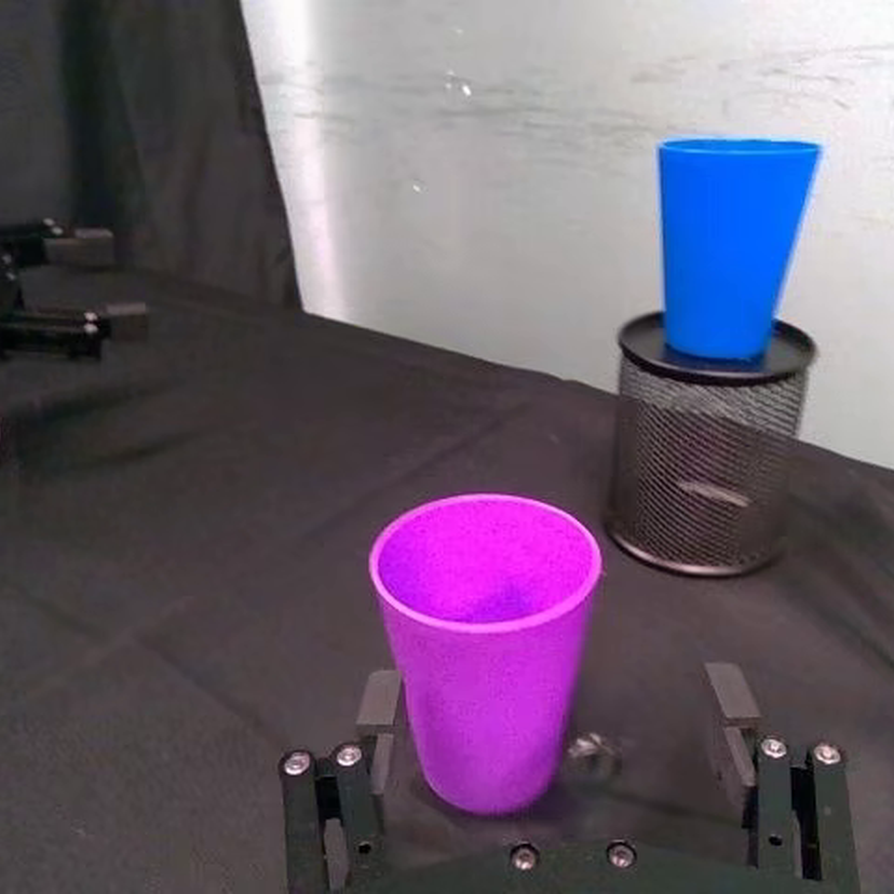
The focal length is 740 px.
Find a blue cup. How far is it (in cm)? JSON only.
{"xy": [732, 194], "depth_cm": 27.0}
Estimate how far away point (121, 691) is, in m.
0.270
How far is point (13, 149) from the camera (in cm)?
74.3
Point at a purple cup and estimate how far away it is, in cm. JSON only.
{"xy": [485, 578], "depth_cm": 23.7}
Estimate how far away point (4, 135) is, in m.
0.732
